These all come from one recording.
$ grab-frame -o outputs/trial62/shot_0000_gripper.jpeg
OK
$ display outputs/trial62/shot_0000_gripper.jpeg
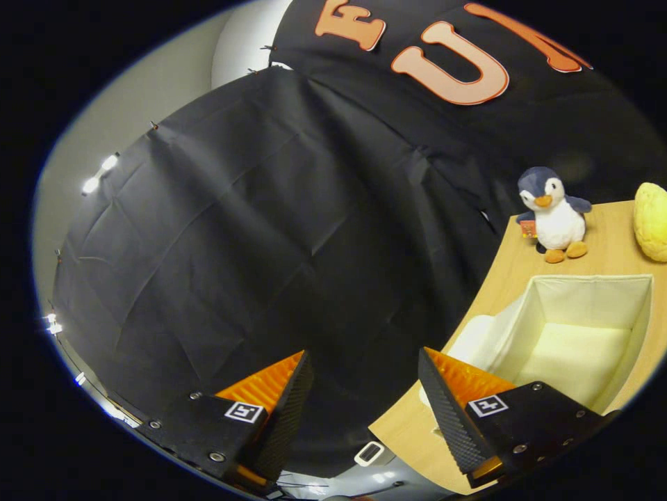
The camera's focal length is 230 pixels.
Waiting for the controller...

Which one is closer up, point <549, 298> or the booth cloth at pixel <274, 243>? point <549, 298>
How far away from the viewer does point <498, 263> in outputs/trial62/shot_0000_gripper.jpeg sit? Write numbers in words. five hundred millimetres
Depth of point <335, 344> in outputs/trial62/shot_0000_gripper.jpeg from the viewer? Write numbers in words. six hundred ninety-six millimetres
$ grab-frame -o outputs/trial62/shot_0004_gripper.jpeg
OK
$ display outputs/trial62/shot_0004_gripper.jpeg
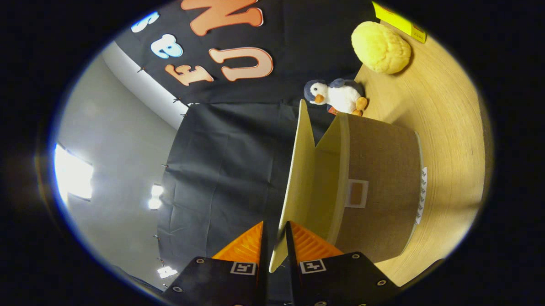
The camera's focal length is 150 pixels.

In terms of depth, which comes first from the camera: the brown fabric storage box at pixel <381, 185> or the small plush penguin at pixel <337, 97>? the brown fabric storage box
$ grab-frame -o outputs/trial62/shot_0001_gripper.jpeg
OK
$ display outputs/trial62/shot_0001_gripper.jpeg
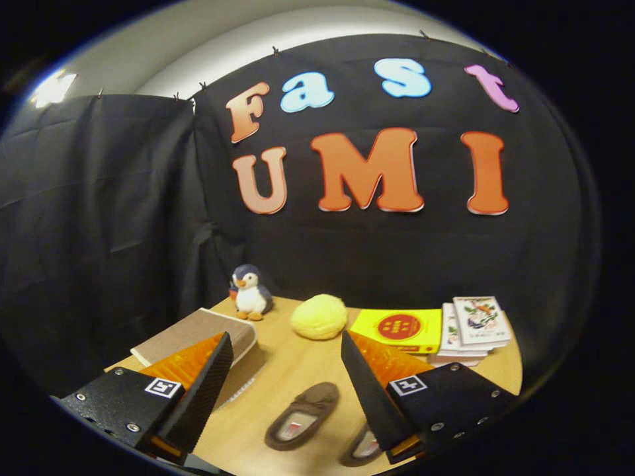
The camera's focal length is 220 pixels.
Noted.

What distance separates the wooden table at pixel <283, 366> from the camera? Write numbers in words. four hundred seventy-seven millimetres
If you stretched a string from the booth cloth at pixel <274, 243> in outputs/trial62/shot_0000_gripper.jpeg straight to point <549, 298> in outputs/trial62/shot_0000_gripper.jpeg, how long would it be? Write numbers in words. seven hundred two millimetres
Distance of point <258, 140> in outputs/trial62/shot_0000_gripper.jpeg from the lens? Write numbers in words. seven hundred thirty-one millimetres
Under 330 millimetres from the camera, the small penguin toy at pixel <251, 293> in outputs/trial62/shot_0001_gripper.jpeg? no
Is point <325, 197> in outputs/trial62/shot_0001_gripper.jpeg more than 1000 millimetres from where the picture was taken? no
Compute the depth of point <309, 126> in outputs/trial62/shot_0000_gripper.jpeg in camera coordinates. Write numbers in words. seven hundred sixty-two millimetres
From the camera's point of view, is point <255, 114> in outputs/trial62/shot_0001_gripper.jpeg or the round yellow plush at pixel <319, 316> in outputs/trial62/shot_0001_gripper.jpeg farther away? point <255, 114> in outputs/trial62/shot_0001_gripper.jpeg
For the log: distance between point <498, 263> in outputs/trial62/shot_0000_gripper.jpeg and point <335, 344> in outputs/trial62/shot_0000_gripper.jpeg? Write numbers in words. five hundred eighty millimetres
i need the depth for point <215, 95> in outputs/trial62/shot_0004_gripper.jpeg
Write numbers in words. one thousand fifty-one millimetres
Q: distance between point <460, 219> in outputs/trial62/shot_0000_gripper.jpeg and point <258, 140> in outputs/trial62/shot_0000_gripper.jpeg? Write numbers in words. eight hundred sixty-six millimetres
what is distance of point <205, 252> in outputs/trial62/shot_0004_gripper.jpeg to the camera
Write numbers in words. seven hundred eighty-two millimetres
